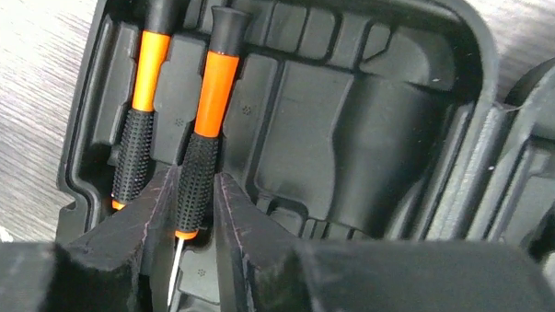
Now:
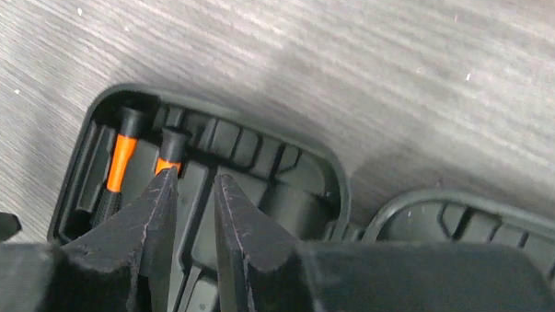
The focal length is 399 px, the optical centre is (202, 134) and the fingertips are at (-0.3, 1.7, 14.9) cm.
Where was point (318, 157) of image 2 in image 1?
[426, 27]
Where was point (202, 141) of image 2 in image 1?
[256, 33]
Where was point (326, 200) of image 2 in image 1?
[433, 88]
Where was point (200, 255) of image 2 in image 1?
[266, 183]
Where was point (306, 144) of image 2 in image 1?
[409, 13]
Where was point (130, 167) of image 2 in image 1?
[163, 74]
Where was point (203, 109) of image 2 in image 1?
out of view
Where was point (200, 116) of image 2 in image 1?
out of view
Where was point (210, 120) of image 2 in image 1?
[265, 2]
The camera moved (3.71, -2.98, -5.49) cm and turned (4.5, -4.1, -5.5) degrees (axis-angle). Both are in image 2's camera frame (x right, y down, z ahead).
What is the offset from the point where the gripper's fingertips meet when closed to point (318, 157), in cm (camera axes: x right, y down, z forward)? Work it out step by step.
Same point in image 1: (426, 27)
Lens distortion: small
Without the rotation = (426, 27) rotated by (-4.5, 4.1, 5.5) degrees = (469, 80)
Parallax in x = 469 - 318 = 151 px
Pixels from centre = 469 - 202 = 267 px
Depth = (focal length * move right - pixels from centre * move ahead) / parallax = (399 * 3.71 - 267 * (-5.49)) / 151 = (1480.29 - (-1465.83)) / 151 = 2946.12 / 151 = 19.5 cm
Right of the camera = (x - centre x) * depth / focal length = (318 - 202) * 19.5 / 399 = 5.7 cm
Down from the camera = (y - centre y) * depth / focal length = (157 - 134) * 19.5 / 399 = 1.1 cm
From the fingertips = (right, down, depth) - fingertips = (5.7, 1.1, 19.5) - (-0.3, 1.7, 14.9) = (6.0, -0.6, 4.6) cm
Between the fingers? no
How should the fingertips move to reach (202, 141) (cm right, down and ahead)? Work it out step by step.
Same point in image 1: (256, 33)
Lens distortion: small
Without the rotation = (256, 33) rotated by (-4.5, 4.1, 5.5) degrees = (292, 72)
Parallax in x = 292 - 202 = 90 px
Pixels from centre = 292 - 202 = 90 px
Depth = (focal length * move right - pixels from centre * move ahead) / parallax = (399 * 3.71 - 90 * (-5.49)) / 90 = (1480.29 - (-494.1)) / 90 = 1974.39 / 90 = 21.9 cm
Right of the camera = (x - centre x) * depth / focal length = (202 - 202) * 21.9 / 399 = 0.0 cm
Down from the camera = (y - centre y) * depth / focal length = (141 - 134) * 21.9 / 399 = 0.4 cm
From the fingertips = (right, down, depth) - fingertips = (0.0, 0.4, 21.9) - (-0.3, 1.7, 14.9) = (0.3, -1.3, 7.0) cm
Between the fingers? no
